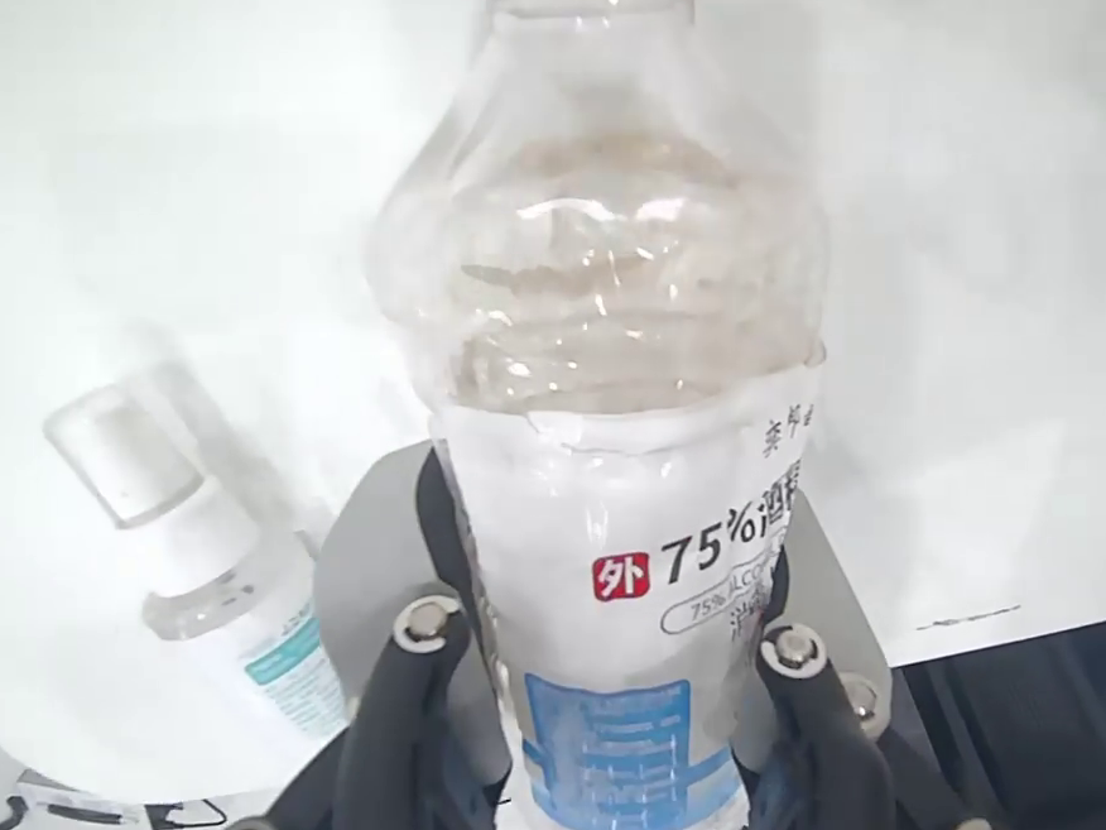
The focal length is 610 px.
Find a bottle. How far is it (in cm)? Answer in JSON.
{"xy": [230, 586], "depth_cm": 14.4}
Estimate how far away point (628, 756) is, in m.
0.103
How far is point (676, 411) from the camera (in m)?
0.068
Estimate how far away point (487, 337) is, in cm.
6.7
